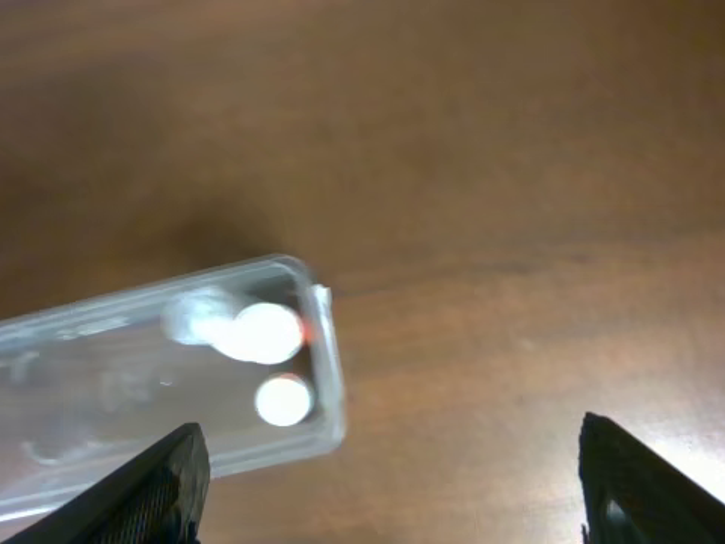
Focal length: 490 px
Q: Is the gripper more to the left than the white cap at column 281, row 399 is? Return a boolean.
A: False
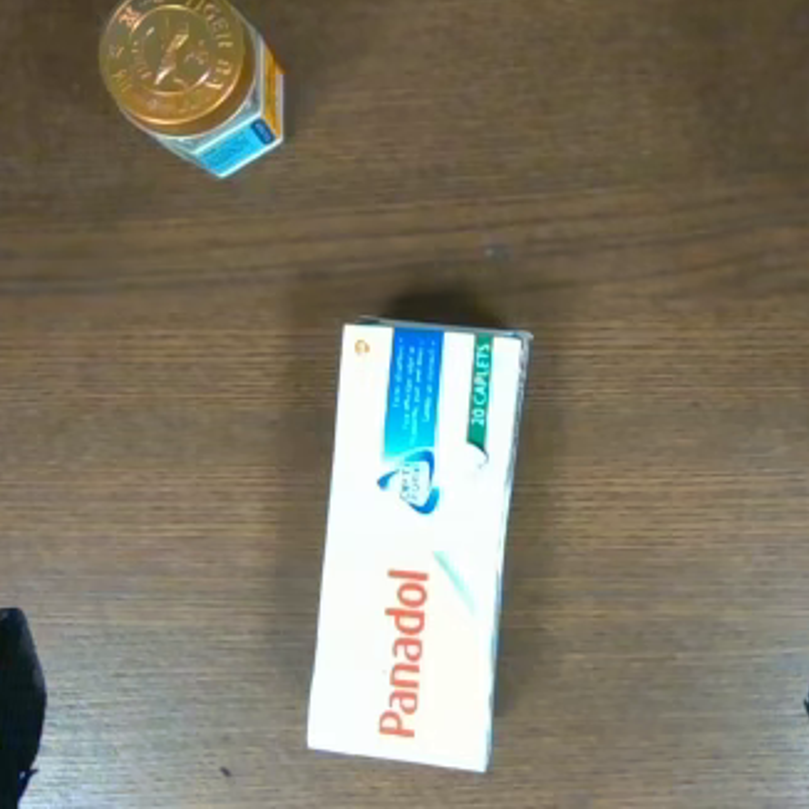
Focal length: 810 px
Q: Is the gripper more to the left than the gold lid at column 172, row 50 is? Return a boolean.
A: False
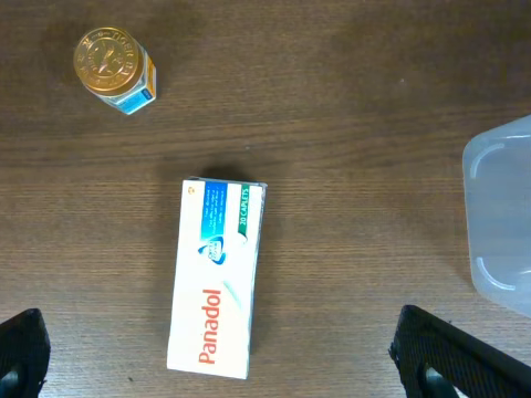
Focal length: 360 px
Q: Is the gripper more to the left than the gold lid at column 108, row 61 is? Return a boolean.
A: False
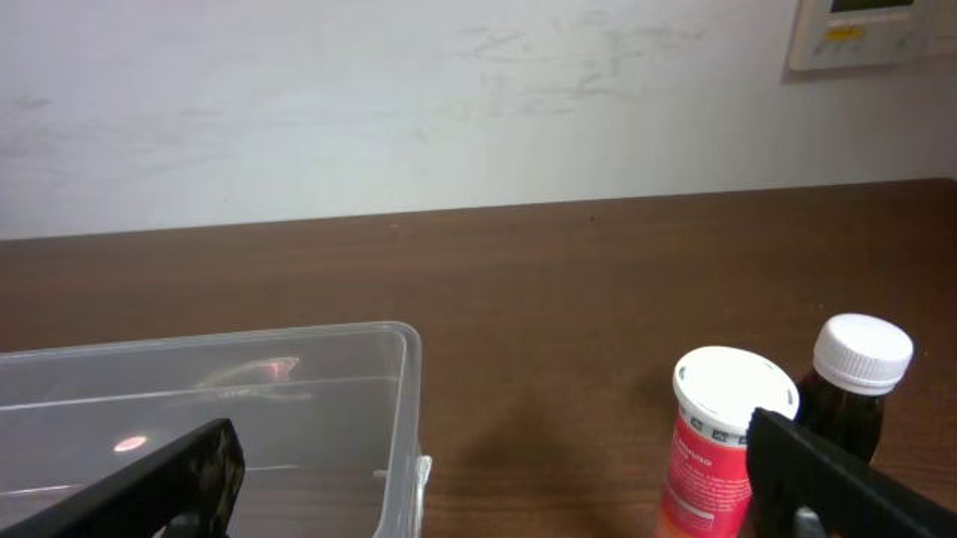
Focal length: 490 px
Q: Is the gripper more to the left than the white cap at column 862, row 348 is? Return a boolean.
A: True
